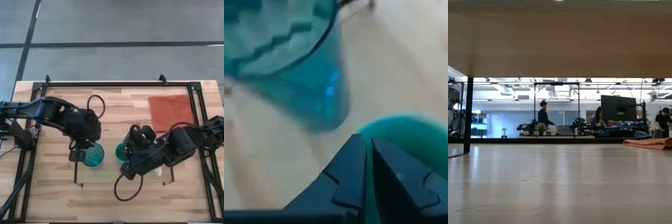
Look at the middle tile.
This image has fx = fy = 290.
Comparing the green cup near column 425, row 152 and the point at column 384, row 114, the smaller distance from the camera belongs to the green cup near column 425, row 152.
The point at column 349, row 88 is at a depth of 0.480 m.
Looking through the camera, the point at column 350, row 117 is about 0.463 m away.
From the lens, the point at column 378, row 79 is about 0.476 m away.
